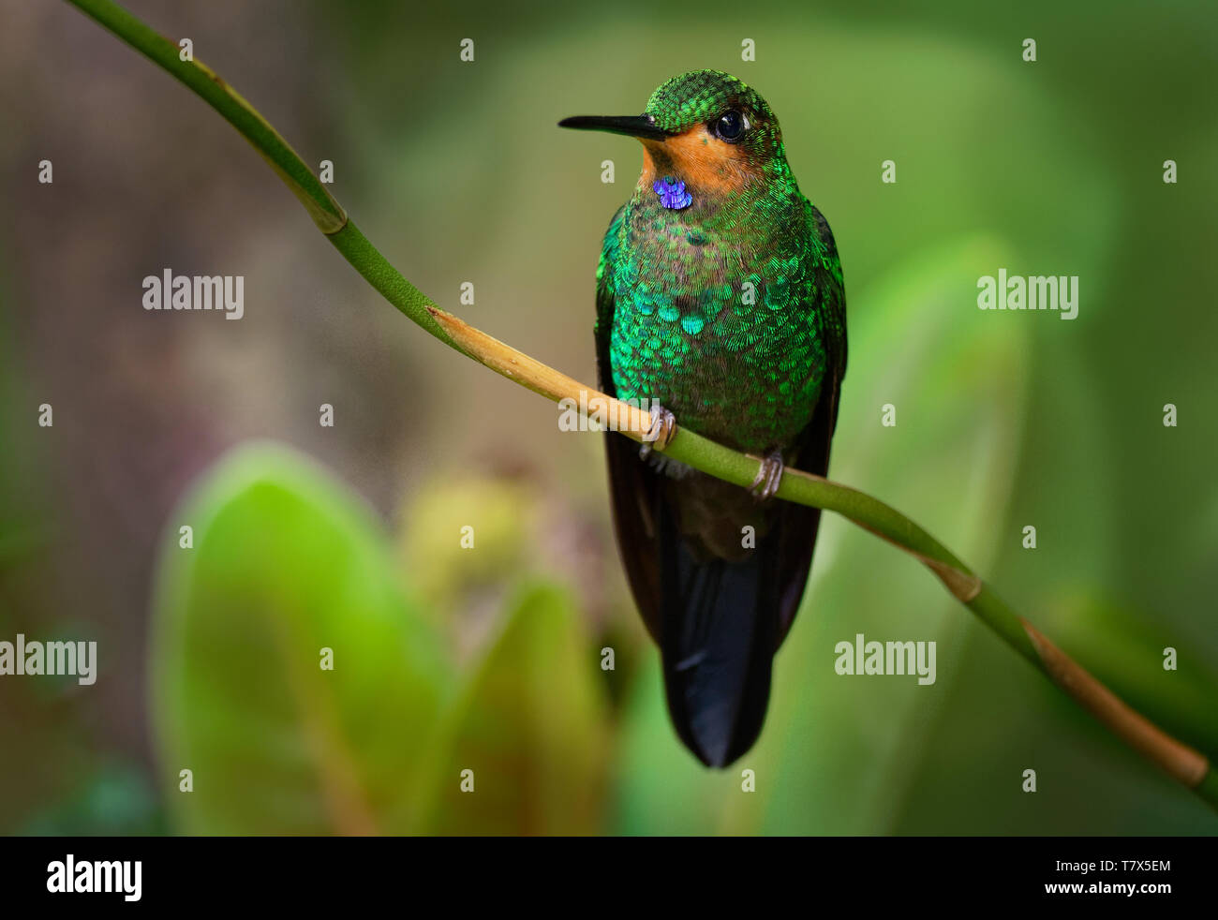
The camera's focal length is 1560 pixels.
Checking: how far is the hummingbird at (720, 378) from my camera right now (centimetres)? 24
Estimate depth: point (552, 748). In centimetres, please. 24
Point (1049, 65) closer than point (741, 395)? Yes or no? No.
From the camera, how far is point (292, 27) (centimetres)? 31
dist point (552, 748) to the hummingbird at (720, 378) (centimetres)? 6
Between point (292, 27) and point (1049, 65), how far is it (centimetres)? 15
